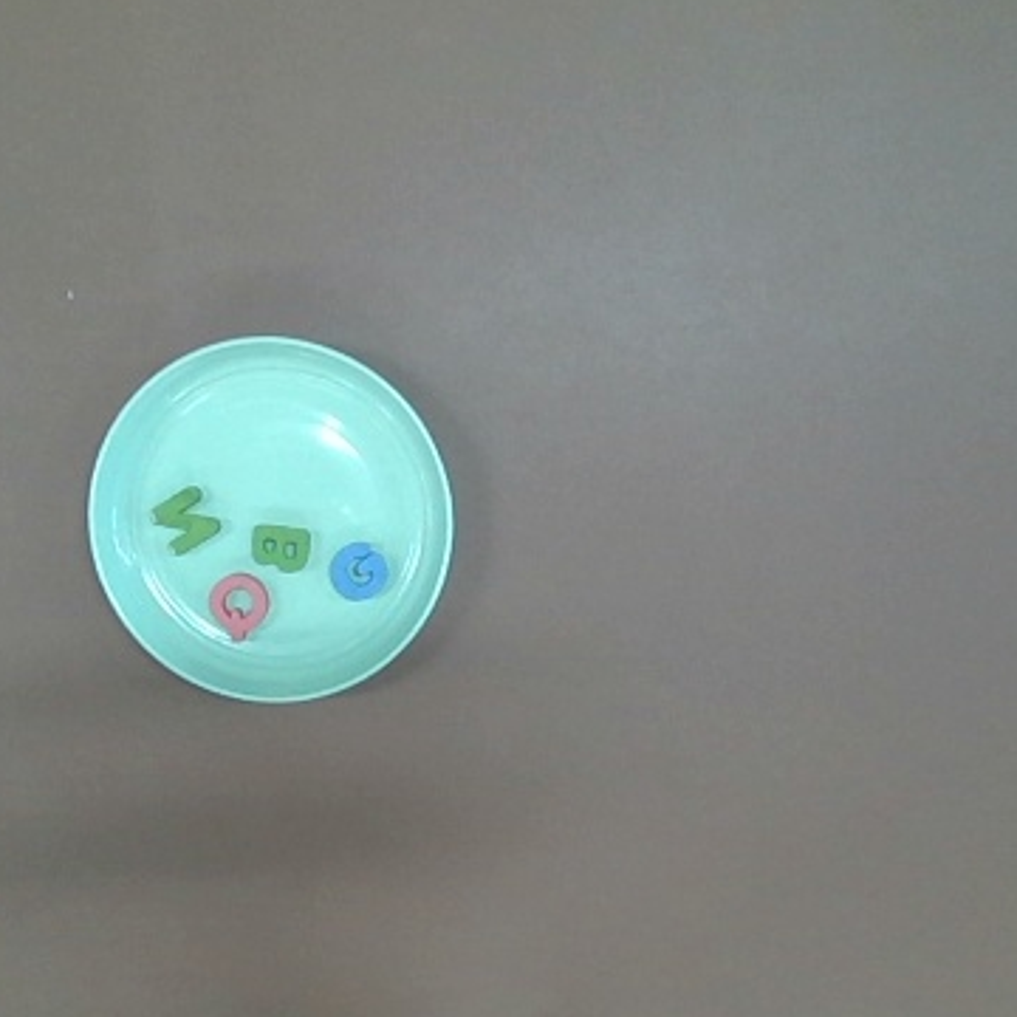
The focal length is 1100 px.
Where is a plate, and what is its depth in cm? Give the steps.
Pixel: (272, 492)
Edges: (269, 337), (269, 702)
Span in the image = 702 - 337 = 365 px
True span ≈ 19.9 cm
Distance from the camera = focal length * true span / span in the image = 1100 * 19.9 / 365 = 60.0 cm
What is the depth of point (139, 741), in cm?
64.4
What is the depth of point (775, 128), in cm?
57.9
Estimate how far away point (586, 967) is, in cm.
67.1
